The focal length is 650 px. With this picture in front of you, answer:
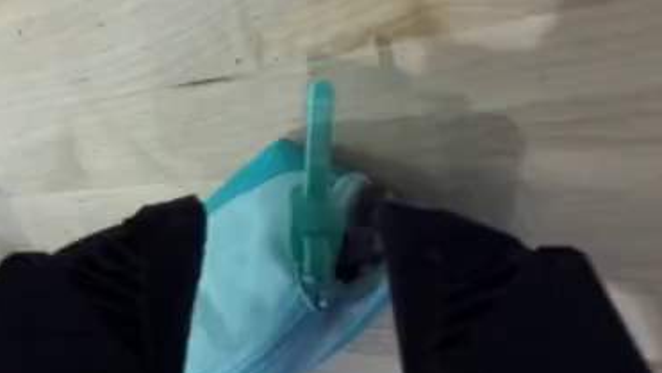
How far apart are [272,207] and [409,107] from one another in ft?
0.205

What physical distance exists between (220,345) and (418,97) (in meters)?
0.112

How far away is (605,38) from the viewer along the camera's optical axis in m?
0.206

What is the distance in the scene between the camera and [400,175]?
0.255m

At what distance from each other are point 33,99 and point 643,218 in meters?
0.282

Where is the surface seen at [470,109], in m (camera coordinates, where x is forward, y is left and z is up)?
(0.233, -0.049, 0.027)

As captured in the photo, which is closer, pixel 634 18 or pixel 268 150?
pixel 634 18

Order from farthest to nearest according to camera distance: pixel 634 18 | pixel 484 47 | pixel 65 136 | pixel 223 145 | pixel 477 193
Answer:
1. pixel 65 136
2. pixel 223 145
3. pixel 477 193
4. pixel 484 47
5. pixel 634 18

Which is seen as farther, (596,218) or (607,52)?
(596,218)

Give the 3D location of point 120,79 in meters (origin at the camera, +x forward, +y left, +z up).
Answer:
(0.296, 0.098, 0.050)

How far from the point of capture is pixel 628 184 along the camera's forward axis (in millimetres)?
222

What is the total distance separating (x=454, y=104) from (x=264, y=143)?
83 millimetres

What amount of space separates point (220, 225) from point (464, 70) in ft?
0.344

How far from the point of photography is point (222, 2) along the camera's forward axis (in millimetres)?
257

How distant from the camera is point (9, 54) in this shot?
0.321 m

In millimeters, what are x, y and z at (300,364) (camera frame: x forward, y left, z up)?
(227, 11, -62)

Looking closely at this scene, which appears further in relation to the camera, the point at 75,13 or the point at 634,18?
the point at 75,13

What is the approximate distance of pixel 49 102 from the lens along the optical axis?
32.2 centimetres

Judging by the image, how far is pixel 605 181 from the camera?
8.83 inches

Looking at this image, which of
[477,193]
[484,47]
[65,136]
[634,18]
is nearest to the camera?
[634,18]

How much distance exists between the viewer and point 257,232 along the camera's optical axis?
230 mm

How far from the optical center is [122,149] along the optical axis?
1.029 ft

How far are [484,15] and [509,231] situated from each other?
0.080m
